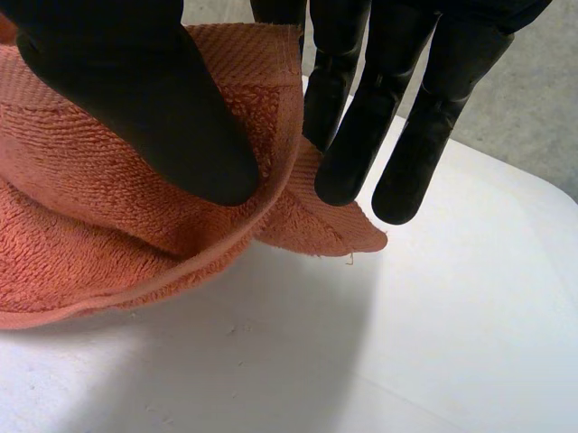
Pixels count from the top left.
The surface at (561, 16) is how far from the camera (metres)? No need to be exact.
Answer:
0.49 m or so.
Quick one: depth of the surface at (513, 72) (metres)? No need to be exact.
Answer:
Looks like 0.54 m.
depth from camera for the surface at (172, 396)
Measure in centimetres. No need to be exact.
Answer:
I'd estimate 14 cm.
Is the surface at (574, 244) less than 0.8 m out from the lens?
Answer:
Yes
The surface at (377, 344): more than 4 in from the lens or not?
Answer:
Yes
